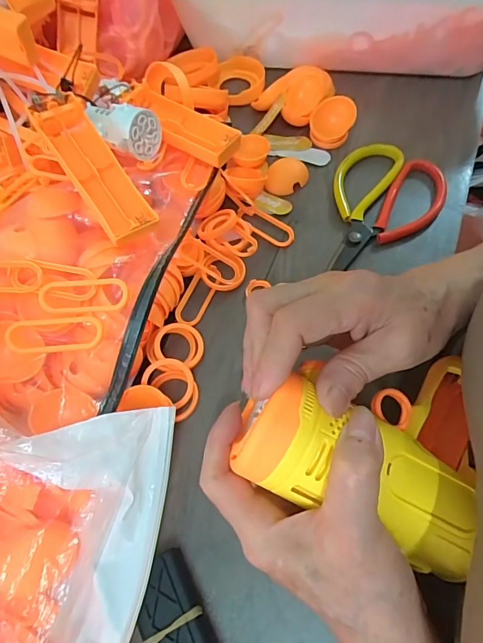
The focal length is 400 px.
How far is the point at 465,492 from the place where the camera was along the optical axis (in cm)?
19.4

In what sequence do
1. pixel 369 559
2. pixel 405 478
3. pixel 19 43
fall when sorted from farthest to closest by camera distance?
1. pixel 19 43
2. pixel 405 478
3. pixel 369 559

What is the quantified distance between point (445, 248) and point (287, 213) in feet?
0.427

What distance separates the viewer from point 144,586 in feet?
0.706

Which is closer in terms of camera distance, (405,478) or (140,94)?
(405,478)

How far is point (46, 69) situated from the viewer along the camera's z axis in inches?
13.09

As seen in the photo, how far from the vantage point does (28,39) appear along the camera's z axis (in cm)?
30.3

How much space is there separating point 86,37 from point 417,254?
1.198 ft

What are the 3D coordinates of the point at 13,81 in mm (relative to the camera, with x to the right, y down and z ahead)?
(-183, -192, 321)

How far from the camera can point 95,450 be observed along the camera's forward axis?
220 mm

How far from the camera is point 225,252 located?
31.8cm

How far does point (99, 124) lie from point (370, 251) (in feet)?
0.750

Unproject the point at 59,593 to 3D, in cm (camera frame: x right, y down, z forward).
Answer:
(-8.3, 12.4, 18.3)

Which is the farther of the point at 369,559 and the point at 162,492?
the point at 162,492

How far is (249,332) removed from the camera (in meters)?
0.205

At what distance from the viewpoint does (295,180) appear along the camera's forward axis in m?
0.355

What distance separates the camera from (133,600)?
21.3cm

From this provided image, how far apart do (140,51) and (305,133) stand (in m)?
0.171

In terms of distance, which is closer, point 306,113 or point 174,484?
point 174,484

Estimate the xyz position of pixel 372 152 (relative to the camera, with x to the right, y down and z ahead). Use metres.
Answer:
(0.118, -0.152, 0.361)

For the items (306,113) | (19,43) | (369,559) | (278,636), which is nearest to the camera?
(369,559)

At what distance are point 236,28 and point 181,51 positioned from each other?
0.072 metres

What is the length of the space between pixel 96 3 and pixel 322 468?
43.1 centimetres
